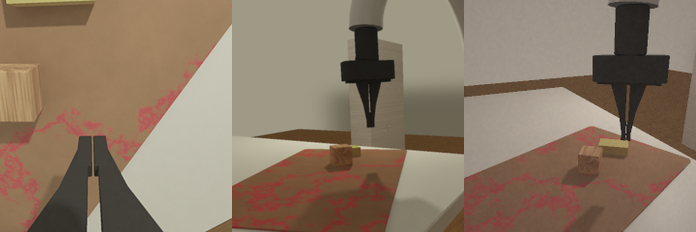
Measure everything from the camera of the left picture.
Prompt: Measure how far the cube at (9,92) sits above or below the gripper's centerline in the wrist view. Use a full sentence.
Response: From the hand camera's perspective, the cube at (9,92) is offset from the gripper centerline by 2.3 centimetres up.

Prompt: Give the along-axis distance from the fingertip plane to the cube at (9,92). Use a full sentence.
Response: Along where the gripper points, the separation between its tips and the cube at (9,92) is 3.9 centimetres.

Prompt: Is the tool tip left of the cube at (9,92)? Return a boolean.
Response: False

